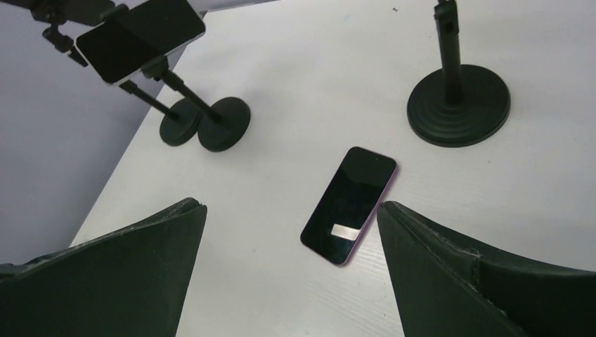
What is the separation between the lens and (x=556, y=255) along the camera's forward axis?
270mm

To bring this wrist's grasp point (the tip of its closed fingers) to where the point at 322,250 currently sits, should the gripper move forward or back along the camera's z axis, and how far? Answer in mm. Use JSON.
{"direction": "forward", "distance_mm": 219}

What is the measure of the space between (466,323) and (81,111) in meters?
0.796

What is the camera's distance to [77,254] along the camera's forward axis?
7.5 centimetres

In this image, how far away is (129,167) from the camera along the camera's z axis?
25.93 inches

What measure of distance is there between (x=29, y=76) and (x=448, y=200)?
75.7 centimetres

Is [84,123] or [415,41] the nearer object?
[415,41]

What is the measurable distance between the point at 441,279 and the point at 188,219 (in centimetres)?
9.5

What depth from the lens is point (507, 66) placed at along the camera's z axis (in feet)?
1.193

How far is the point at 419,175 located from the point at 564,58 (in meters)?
0.204

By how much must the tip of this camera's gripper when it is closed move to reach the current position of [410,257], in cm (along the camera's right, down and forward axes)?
(4.4, 1.4, -4.1)

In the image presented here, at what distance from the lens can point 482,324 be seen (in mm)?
68

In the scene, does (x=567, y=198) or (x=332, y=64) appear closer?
(x=567, y=198)

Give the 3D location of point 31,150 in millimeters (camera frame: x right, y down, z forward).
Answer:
(-531, -33, 602)

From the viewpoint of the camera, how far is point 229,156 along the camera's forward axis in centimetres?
52.5

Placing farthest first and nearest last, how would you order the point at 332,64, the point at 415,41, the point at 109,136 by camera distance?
the point at 109,136 > the point at 332,64 > the point at 415,41

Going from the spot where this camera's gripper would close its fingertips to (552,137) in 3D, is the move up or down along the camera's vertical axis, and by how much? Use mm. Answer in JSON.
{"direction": "up", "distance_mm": 48}

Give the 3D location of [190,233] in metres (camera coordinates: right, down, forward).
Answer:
(-0.045, 0.028, 0.129)

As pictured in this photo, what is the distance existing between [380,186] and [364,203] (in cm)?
2.9

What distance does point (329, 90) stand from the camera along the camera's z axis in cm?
48.1

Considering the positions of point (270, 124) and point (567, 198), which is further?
point (270, 124)

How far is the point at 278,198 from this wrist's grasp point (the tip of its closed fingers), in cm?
29.1

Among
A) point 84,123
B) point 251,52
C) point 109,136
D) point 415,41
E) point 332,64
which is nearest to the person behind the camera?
point 415,41

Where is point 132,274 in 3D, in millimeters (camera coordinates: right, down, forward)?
(-45, 30, 83)

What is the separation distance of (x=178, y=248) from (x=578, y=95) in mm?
410

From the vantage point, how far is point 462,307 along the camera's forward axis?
75 mm

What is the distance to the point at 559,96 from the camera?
0.323 metres
